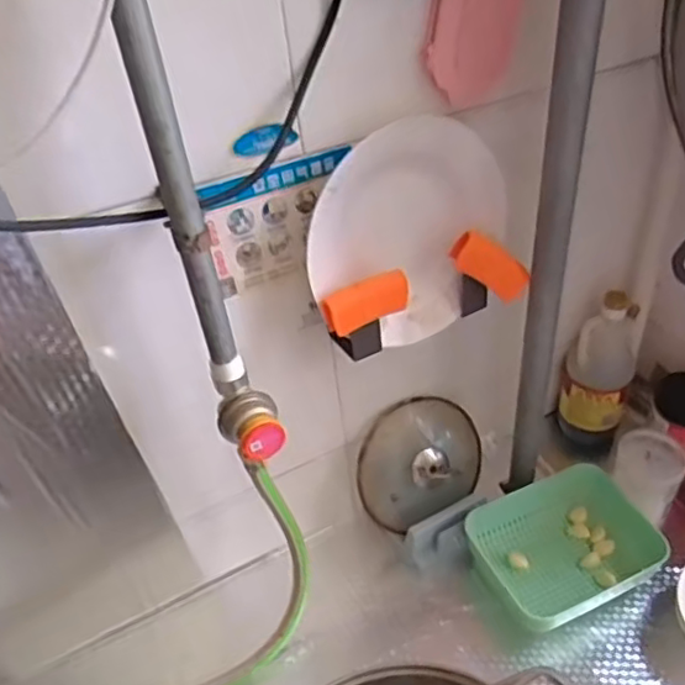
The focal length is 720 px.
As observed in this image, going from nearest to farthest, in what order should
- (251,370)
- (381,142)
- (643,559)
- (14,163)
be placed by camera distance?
1. (14,163)
2. (381,142)
3. (251,370)
4. (643,559)

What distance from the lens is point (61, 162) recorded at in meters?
0.525

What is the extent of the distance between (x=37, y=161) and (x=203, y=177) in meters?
0.109

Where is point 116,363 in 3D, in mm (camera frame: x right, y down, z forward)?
(-175, 23, 621)

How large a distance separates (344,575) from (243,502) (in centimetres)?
17.2

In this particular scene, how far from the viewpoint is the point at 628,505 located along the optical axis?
0.781 m

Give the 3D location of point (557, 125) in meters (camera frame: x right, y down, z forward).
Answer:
(0.174, -0.168, 0.593)

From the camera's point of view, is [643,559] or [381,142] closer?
[381,142]

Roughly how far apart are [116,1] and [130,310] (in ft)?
0.744

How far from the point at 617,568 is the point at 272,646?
1.335 ft

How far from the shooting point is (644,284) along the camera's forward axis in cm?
85.4

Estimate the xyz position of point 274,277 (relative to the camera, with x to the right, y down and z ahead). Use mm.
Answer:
(-52, -49, 650)

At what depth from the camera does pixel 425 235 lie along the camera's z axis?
0.679 meters

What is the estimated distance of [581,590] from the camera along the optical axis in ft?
2.478

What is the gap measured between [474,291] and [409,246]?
0.257ft

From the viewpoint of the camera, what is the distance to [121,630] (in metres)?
0.784

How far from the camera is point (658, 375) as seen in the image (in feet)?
3.088

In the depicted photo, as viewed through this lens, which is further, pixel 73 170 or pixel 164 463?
pixel 164 463

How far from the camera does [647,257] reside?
832 mm

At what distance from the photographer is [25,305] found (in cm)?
75.8

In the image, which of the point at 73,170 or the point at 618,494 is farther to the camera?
the point at 618,494

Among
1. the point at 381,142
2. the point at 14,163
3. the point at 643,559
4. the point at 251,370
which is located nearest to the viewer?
the point at 14,163

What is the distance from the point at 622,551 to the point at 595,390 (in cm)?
20.5
